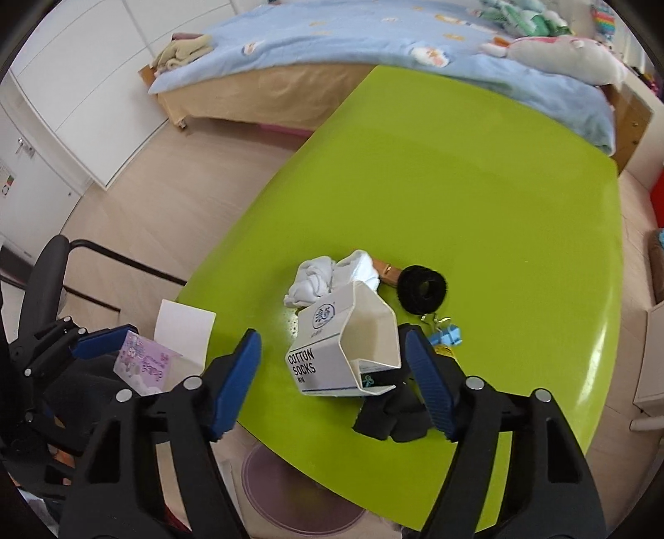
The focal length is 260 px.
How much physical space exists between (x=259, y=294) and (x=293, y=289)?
0.165ft

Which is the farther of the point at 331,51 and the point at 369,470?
the point at 331,51

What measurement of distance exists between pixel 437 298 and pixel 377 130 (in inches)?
8.96

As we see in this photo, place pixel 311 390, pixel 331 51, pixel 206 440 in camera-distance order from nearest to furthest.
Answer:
1. pixel 206 440
2. pixel 311 390
3. pixel 331 51

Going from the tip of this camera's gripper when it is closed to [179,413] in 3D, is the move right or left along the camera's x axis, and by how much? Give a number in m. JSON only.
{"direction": "left", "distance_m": 0.046}

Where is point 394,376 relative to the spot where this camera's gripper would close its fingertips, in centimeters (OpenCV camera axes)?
(3.8, 3.1, 1.8)

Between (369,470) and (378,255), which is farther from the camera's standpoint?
(378,255)

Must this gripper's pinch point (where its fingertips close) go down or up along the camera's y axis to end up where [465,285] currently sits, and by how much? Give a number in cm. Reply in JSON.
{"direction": "up", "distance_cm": 2.3}

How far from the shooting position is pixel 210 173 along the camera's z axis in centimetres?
95.4

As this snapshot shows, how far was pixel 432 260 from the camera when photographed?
205 millimetres

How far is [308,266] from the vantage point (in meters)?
0.192

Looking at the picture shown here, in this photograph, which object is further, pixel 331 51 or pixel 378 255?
pixel 331 51

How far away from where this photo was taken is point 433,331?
0.180 m

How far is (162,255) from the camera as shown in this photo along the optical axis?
81.9 cm

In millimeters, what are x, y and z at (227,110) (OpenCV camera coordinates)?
(-413, -630, 809)

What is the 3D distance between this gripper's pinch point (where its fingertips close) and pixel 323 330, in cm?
1.0

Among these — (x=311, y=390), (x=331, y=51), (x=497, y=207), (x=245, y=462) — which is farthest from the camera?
(x=331, y=51)

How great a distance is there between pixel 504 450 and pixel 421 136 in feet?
1.110

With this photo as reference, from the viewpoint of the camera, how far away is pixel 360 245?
22.3cm

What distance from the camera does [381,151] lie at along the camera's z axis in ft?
0.883

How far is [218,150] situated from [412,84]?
38.60 inches

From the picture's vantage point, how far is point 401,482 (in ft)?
0.442

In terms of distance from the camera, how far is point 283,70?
20.63 inches

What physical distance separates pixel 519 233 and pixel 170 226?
1080 mm

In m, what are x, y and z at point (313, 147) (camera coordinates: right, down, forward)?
(-0.023, -0.153, 0.297)

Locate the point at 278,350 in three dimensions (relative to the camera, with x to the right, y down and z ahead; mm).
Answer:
(-43, 66, 197)

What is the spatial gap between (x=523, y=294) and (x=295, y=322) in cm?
20.0
